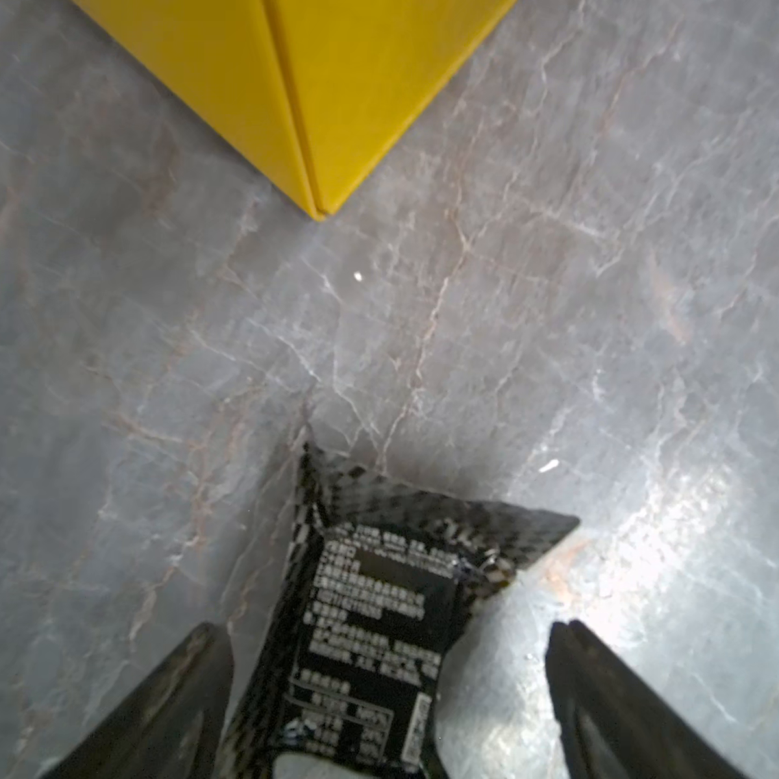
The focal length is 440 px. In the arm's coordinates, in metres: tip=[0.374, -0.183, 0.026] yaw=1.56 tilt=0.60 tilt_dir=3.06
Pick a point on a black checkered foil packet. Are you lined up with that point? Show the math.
Black checkered foil packet: at (398, 556)
Where the gripper would land if lowered straight down: (386, 634)
Gap right in the picture ~ 0.003 m
Gap up in the picture ~ 0.016 m
Picture right, in the arm's axes = (cos(yaw), sin(yaw)) = (cos(1.56), sin(1.56)) = (0.011, 1.000)
Picture up, in the arm's axes = (-sin(yaw), cos(yaw)) = (-1.000, 0.011)
Move = gap right * picture right + gap up * picture up = 0.003 * (0.011, 1.000) + 0.016 * (-1.000, 0.011) = (-0.016, 0.003) m
Goal = tip + move = (0.374, -0.183) + (-0.016, 0.003) = (0.358, -0.180) m
Distance to move = sqrt((-0.016)**2 + 0.003**2) = 0.016 m
Lined up (within 0.02 m)? 0.016 < 0.02, so yes
